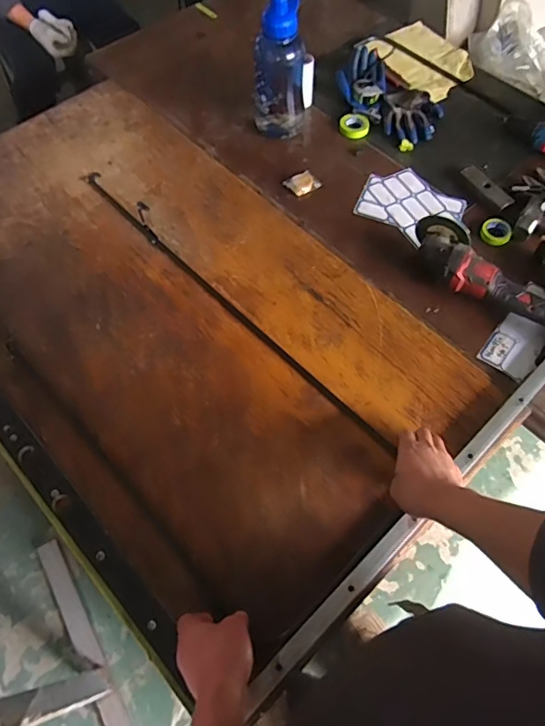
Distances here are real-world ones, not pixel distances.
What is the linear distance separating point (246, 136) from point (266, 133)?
1.73 inches

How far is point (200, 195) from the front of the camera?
1043mm

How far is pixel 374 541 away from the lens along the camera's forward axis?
2.290ft

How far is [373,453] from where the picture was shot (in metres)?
0.763

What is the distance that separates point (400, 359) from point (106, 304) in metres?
0.531

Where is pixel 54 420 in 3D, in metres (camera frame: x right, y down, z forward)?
(-0.341, 0.091, 0.811)

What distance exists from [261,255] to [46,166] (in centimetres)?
52.9

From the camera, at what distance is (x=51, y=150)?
1.120 metres

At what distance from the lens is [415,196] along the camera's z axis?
102.8 centimetres

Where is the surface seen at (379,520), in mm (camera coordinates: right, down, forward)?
(154, 225, 712)

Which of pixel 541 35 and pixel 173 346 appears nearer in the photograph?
pixel 173 346

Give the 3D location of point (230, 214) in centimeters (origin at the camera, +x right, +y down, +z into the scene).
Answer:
(-8.3, -29.9, 101.3)

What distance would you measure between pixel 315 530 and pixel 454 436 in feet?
0.856

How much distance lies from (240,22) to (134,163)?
621mm

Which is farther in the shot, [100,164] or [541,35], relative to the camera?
[541,35]

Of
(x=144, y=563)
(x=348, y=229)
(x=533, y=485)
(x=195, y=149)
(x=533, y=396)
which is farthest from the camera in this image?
(x=533, y=485)

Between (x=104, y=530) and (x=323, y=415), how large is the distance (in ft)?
1.181

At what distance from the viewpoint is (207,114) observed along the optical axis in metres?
1.139

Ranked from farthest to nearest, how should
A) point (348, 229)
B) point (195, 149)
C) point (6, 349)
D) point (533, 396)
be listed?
point (195, 149) > point (348, 229) > point (6, 349) > point (533, 396)

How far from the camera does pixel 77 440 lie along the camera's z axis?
0.795 meters

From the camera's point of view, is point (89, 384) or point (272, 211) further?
point (272, 211)

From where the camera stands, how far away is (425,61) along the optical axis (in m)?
1.235

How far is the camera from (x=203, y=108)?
115.4cm
